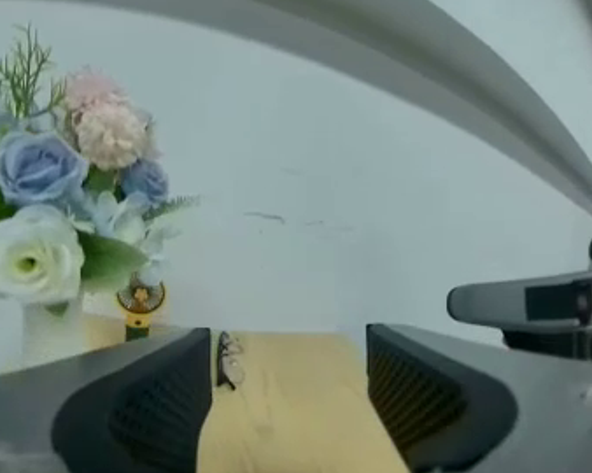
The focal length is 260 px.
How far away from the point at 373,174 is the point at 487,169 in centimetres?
46.4

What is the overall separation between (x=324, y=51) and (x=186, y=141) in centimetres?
33.8

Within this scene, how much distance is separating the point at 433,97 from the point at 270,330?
69.0 cm

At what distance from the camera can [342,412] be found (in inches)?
14.18

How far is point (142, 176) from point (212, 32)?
1.321 ft

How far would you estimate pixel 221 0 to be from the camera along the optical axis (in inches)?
14.36

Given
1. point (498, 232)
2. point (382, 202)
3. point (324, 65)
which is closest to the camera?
point (324, 65)

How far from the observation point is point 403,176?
1.942ft

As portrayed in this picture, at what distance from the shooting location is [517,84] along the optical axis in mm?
539

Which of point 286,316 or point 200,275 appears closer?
point 200,275

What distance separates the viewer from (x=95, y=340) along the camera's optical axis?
357 millimetres

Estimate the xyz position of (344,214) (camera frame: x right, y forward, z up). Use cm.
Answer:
(10.2, 55.4, 4.5)

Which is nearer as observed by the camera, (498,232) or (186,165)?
(186,165)

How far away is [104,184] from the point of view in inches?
5.21

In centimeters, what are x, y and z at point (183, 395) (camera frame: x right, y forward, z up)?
(-3.5, 7.6, -5.2)

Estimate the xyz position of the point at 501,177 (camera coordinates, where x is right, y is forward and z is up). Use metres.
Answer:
(0.696, 0.753, 0.172)

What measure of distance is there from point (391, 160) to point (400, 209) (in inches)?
4.68

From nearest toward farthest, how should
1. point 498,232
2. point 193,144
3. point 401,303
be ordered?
point 193,144 < point 401,303 < point 498,232

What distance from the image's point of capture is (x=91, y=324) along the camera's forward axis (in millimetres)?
389

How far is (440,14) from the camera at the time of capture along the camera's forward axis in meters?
0.385

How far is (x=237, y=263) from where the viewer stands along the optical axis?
0.494 meters

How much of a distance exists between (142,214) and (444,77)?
30.72 inches

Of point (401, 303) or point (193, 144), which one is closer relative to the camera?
point (193, 144)
